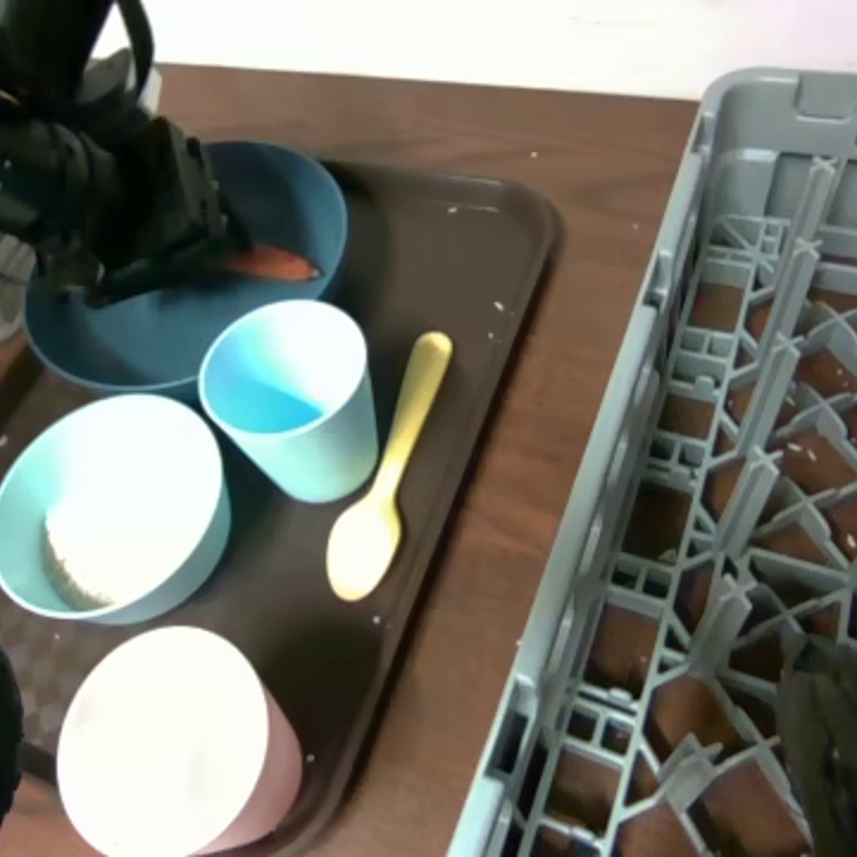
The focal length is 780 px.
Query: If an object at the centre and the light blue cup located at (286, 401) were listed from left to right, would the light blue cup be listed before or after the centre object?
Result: Before
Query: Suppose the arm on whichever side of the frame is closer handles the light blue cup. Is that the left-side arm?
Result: Yes
